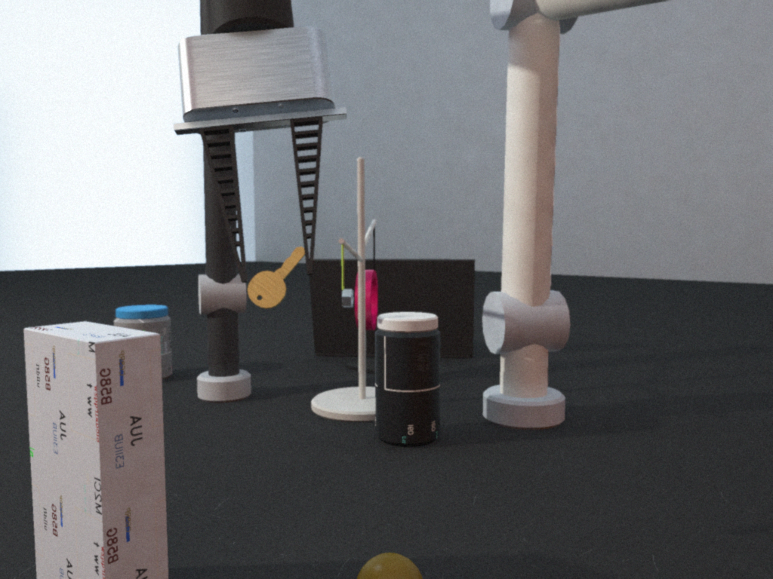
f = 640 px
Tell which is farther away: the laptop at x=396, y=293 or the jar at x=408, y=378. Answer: laptop
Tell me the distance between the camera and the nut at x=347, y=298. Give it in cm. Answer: 71.0
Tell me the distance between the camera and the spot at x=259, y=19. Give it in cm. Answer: 48.0
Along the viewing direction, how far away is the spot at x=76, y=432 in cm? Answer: 37.5
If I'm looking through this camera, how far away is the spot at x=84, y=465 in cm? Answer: 37.2
